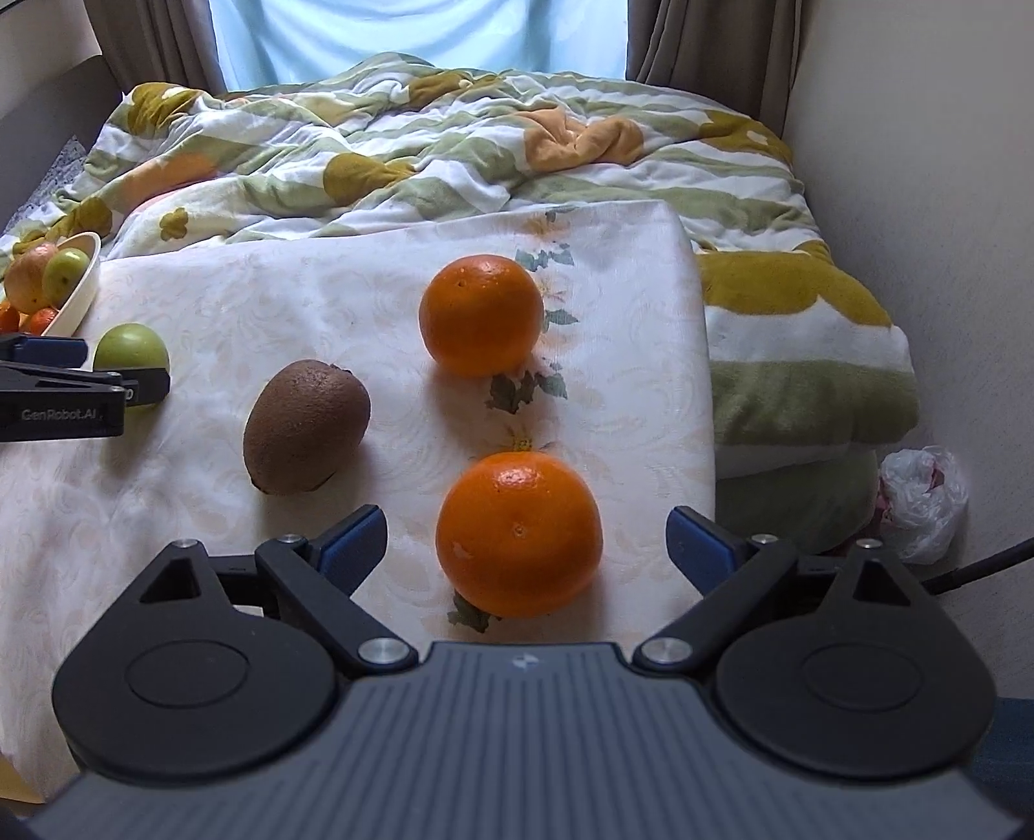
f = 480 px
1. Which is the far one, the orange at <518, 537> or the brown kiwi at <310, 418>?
The brown kiwi is the farther one.
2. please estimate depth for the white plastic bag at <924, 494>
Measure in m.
Close to 0.437m.
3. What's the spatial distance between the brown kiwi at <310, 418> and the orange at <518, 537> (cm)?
Looks like 9.3cm.
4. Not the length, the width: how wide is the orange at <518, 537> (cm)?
Probably around 5.4cm.
